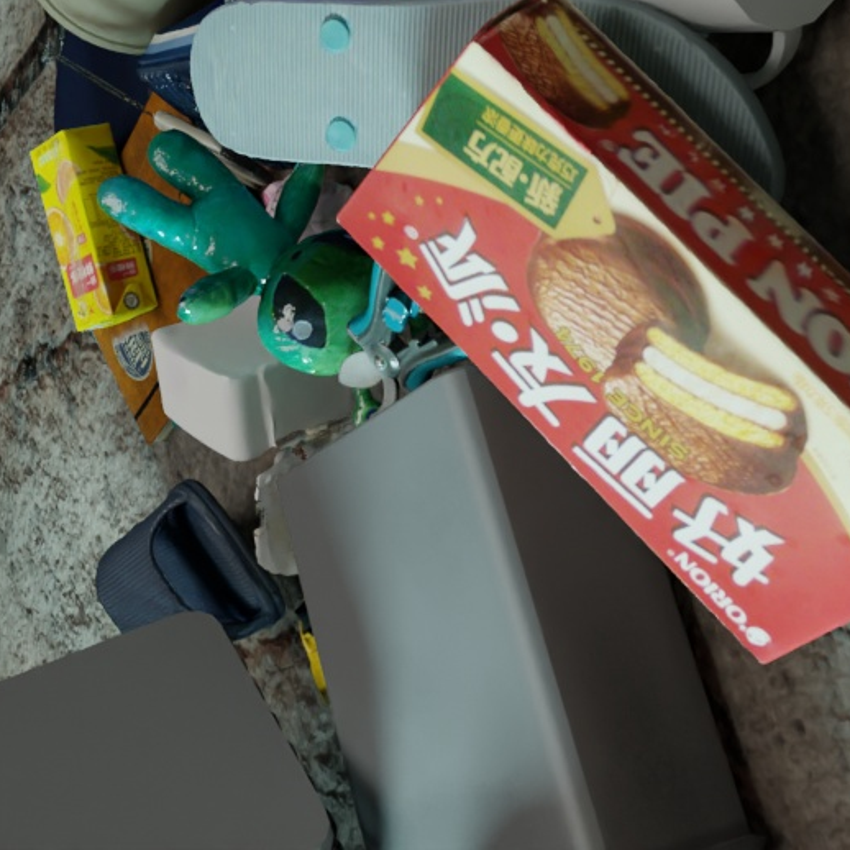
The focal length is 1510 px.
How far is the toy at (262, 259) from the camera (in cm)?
78.9
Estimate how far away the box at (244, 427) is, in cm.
84.6
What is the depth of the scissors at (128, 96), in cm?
88.9
